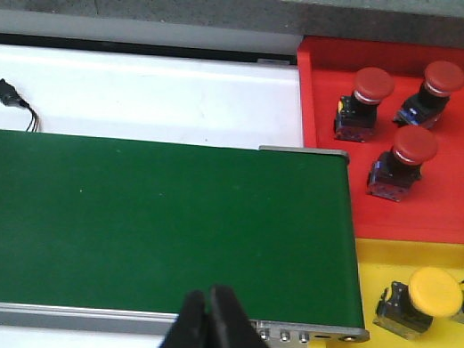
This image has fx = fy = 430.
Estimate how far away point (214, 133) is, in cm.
46.9
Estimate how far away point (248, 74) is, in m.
0.513
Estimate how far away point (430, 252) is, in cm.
38.9
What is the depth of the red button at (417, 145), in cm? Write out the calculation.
Physical size ≈ 3.6 cm
Edge pixels: (394, 145), (437, 145)
Size in the image = 437 − 394 = 43 px
Distance from the camera = focal length × physical size ÷ size in the image = 430 × 3.6 ÷ 43 = 36.0 cm
